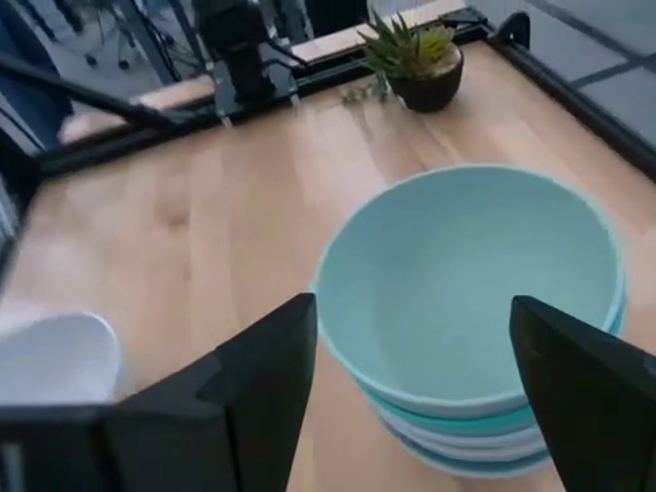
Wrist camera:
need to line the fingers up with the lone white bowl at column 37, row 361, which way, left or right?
Left.
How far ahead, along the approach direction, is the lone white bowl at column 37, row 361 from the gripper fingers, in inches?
8.5 in.
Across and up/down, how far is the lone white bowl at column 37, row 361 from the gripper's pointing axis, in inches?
Left: 11.8 in, then down: 6.6 in.
